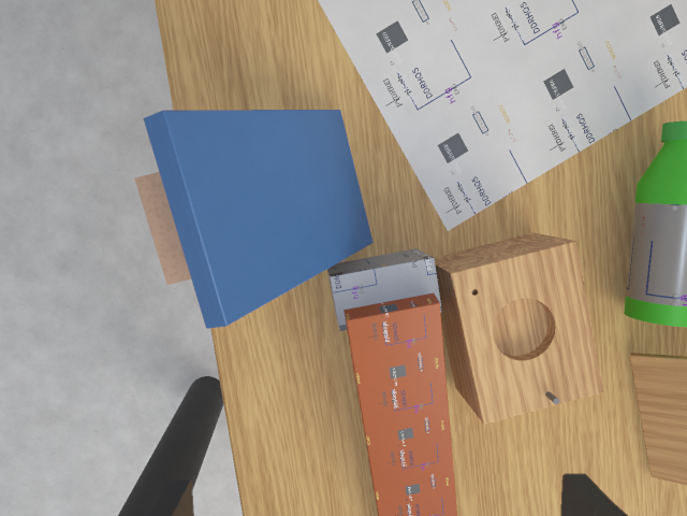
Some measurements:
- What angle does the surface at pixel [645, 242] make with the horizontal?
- 75 deg
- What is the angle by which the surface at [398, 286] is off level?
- 0 deg
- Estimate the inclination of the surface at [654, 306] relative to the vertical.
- 39 deg
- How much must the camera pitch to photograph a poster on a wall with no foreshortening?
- 81 deg
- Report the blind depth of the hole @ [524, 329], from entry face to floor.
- 0.4 inches
